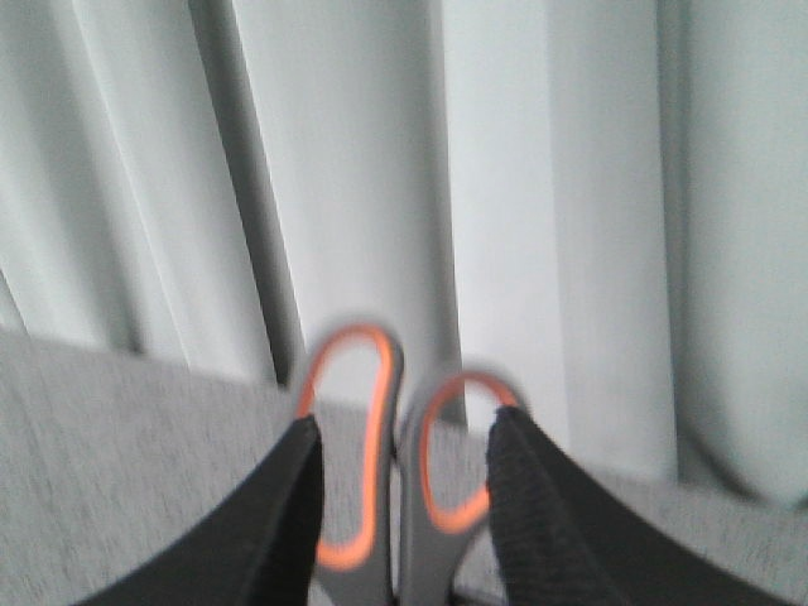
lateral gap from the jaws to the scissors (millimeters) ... left by 16
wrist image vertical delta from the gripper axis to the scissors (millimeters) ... down by 65
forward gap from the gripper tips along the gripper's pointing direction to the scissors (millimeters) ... 38
